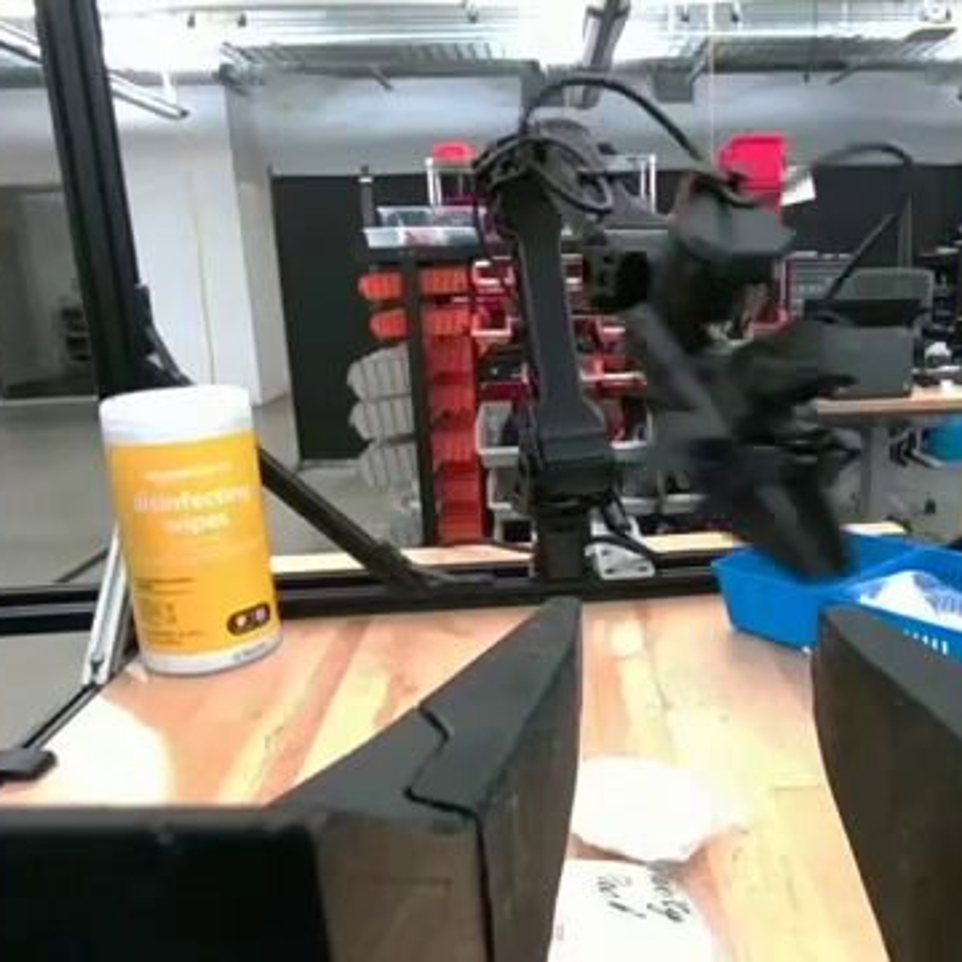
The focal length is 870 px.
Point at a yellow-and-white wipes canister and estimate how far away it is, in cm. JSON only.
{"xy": [191, 522], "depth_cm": 64.0}
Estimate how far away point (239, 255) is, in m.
5.24
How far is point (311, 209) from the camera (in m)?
4.61
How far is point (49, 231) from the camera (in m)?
5.42
